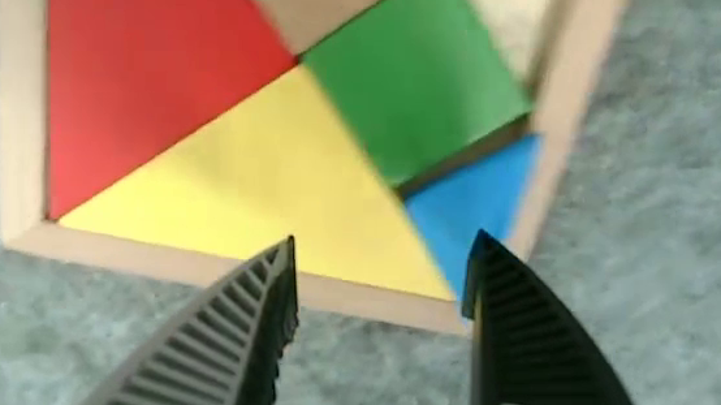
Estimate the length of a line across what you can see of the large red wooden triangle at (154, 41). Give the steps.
Actual size ≈ 4.2 cm
Edges: (48, 41), (280, 41)
Size in pixels = 280 - 48 = 232 px
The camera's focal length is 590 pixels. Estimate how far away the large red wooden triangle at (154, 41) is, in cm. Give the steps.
Distance = focal length × actual size / size in pixels = 590 × 4.2 / 232 = 10.7 cm
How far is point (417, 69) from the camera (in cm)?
11.1
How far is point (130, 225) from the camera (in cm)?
13.0
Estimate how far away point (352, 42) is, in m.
0.108
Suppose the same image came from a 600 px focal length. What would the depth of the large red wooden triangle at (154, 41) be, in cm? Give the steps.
Distance = focal length × actual size / size in pixels = 600 × 4.2 / 232 = 10.9 cm
